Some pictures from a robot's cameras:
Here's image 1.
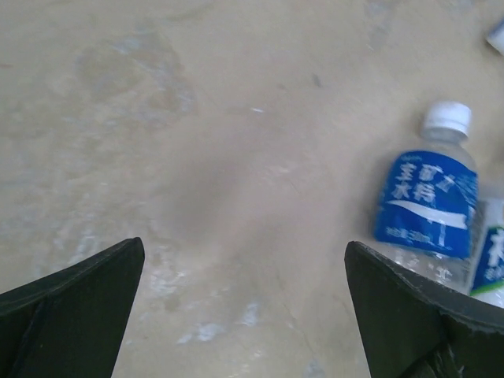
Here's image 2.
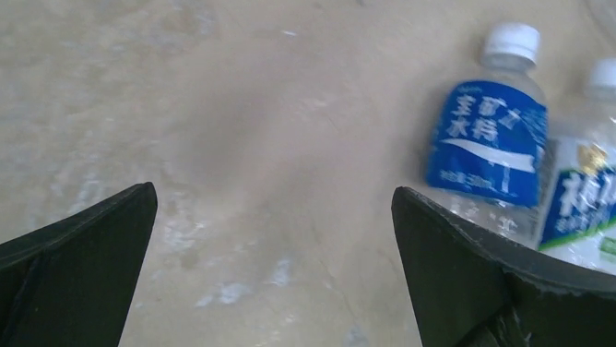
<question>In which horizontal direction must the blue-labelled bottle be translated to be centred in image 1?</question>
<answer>left</answer>
